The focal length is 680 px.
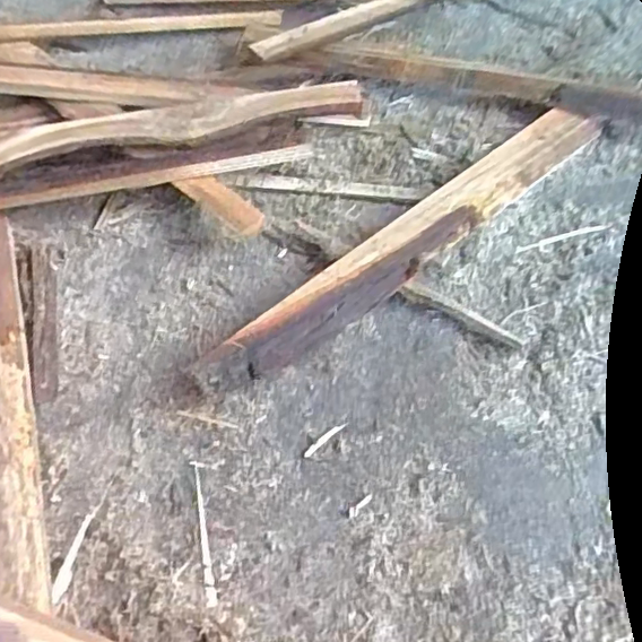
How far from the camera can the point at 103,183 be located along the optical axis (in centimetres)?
63.3

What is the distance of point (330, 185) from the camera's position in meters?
0.68

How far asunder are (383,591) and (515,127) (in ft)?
1.54

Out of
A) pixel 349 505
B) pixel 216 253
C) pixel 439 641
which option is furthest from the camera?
pixel 216 253

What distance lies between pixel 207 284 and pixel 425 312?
7.96 inches

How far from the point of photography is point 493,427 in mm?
534

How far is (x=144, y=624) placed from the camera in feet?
1.52

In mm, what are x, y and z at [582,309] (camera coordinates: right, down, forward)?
(226, -10, 584)

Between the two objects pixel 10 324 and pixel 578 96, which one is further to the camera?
pixel 578 96

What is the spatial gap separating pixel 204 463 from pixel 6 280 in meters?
0.26

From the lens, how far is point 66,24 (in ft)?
2.67

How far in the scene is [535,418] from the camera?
53.6 cm

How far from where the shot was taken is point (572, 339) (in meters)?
0.57

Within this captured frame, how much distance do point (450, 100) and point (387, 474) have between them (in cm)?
42.1

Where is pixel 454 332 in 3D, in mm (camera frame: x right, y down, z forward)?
(115, 10, 582)

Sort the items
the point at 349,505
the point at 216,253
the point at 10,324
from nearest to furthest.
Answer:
the point at 349,505, the point at 10,324, the point at 216,253

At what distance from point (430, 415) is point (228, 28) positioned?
0.54 m

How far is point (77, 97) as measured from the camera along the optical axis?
715mm

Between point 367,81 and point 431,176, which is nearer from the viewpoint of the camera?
point 431,176

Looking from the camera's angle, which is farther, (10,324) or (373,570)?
(10,324)

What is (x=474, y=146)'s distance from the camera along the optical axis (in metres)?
0.67

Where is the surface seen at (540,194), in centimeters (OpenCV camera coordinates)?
(21.2, -12.2, 65.3)

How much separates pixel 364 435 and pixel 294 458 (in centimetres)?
5.8
